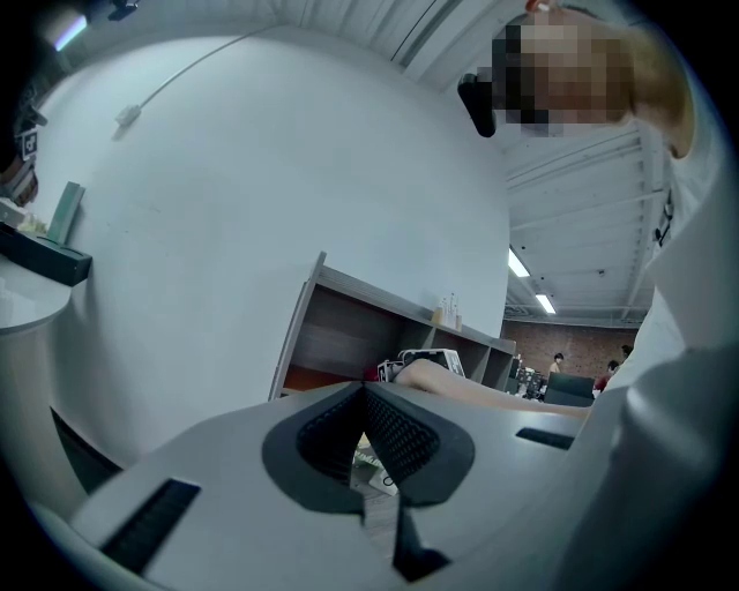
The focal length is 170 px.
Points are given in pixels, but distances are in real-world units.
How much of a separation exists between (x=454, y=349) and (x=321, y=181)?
0.755 m

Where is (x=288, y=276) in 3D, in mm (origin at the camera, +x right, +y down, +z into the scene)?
(-198, -45, 406)

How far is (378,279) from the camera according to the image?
0.506 m

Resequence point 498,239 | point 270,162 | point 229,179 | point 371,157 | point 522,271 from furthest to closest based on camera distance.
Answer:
point 522,271, point 498,239, point 371,157, point 270,162, point 229,179

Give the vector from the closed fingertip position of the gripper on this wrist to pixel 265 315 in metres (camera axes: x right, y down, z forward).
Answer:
(-0.256, -0.003, 0.271)

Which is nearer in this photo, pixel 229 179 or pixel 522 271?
pixel 229 179

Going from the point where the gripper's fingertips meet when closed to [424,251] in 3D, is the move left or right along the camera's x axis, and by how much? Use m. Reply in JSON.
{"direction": "right", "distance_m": 0.188}

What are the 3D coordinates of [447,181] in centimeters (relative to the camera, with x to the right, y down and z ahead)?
(35.6, -51.1, 66.7)

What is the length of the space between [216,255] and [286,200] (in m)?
0.227

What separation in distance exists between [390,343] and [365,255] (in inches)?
10.78

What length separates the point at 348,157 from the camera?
0.477m

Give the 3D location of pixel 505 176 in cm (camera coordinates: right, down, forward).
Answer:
(107.3, -93.6, 100.2)

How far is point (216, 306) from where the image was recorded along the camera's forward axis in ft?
1.097

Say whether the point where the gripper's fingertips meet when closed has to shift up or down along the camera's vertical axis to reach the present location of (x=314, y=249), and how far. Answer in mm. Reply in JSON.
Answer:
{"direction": "up", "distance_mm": 170}

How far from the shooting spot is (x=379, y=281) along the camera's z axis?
1.668ft

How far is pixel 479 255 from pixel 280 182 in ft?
2.782

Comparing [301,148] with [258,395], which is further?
[301,148]

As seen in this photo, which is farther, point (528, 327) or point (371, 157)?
point (528, 327)

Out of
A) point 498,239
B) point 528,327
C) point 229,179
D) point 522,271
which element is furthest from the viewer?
point 528,327

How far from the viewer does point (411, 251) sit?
1.842ft

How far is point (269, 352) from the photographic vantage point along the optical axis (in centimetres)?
38.0

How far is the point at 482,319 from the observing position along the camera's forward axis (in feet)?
2.401

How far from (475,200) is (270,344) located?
106.3cm

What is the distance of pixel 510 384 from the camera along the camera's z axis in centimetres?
194.8

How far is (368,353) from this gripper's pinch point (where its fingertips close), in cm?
39.6

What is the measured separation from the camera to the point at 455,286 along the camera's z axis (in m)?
0.650

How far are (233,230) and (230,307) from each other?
0.621 feet
